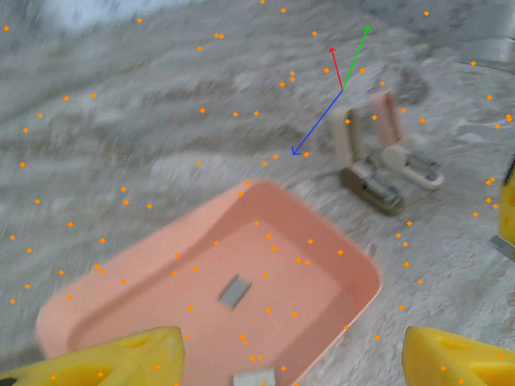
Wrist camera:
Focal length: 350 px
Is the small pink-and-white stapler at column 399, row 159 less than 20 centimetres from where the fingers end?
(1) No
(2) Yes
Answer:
1
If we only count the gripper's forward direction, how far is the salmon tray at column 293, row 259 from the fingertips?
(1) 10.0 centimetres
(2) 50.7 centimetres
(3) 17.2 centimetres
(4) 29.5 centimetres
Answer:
3
